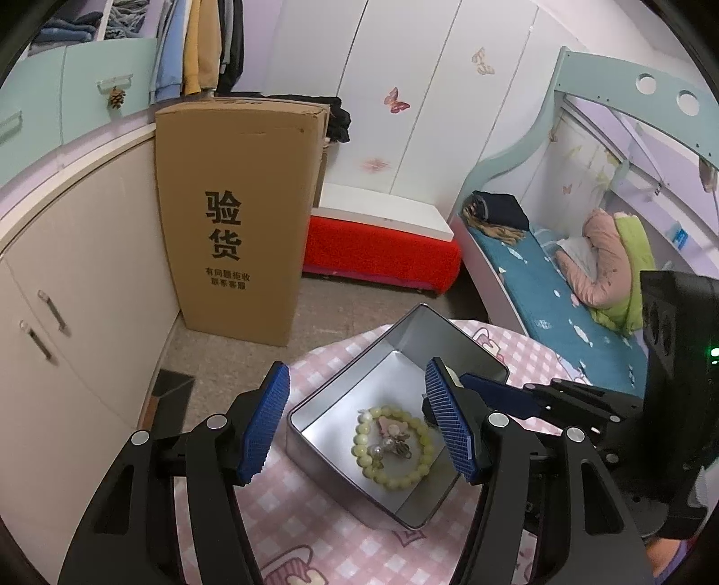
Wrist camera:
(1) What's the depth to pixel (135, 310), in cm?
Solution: 62.0
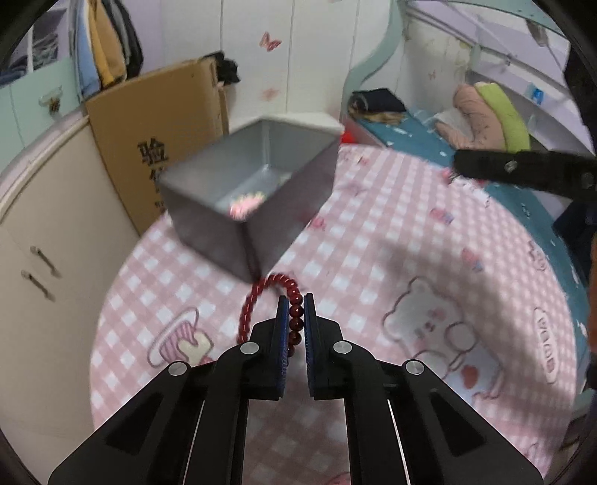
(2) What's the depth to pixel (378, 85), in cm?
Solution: 123.4
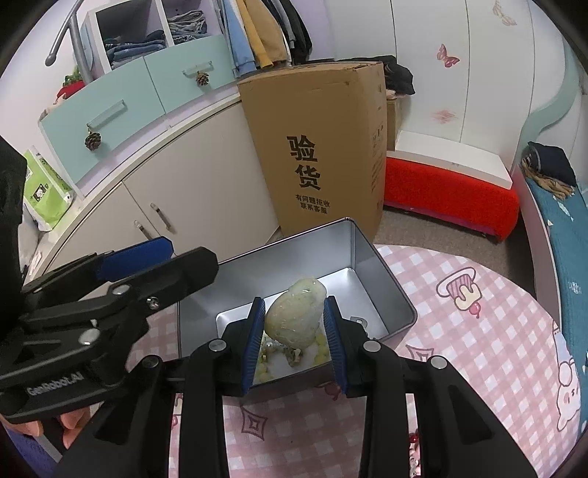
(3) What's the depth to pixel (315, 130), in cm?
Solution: 65.2
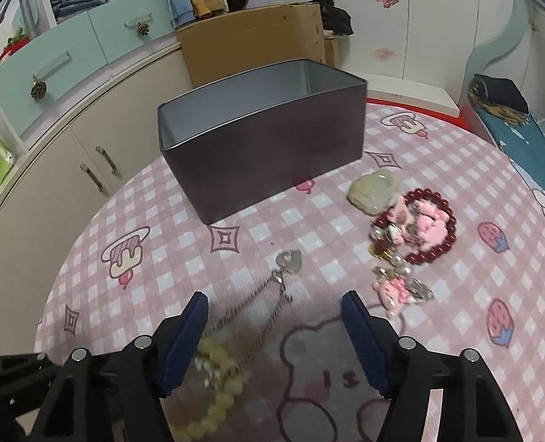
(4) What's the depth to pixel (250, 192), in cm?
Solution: 16.8
